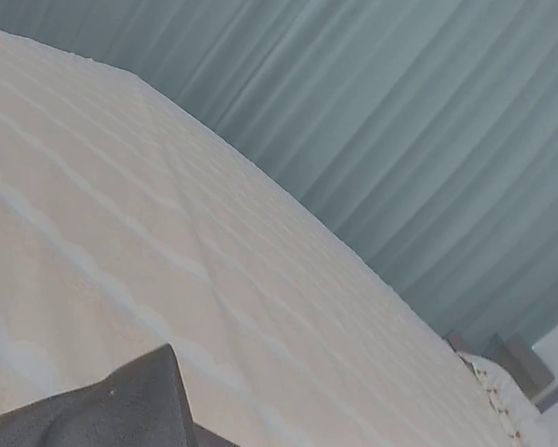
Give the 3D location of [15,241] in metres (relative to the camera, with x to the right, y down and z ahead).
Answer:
(-0.130, 0.003, 0.146)

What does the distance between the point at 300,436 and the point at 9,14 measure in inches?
76.83

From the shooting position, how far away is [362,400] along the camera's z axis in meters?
0.294

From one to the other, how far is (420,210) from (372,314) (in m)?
0.907

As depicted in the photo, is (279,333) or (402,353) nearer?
(279,333)

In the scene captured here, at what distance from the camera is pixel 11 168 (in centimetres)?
19.4

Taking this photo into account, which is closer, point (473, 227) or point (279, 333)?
point (279, 333)

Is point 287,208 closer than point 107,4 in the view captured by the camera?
Yes

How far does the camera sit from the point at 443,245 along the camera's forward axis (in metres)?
1.433

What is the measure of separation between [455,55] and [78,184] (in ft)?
4.743

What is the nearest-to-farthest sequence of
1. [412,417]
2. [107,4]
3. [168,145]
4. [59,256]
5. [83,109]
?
1. [59,256]
2. [412,417]
3. [83,109]
4. [168,145]
5. [107,4]

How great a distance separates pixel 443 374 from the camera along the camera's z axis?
719mm

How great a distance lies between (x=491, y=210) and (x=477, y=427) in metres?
1.010

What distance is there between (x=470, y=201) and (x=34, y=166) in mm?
1494

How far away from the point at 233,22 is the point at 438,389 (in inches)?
51.37

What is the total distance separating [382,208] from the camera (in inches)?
55.57

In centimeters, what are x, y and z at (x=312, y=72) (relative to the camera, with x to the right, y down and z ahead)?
(13.7, -54.7, 131.5)

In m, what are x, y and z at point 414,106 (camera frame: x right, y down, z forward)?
(0.501, -0.433, 1.328)

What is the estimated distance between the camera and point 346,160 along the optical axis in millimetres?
1378

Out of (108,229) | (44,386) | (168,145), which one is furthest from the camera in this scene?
(168,145)

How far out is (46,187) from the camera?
0.205 meters

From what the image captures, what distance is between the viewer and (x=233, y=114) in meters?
1.351

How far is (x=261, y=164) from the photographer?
1.391 m
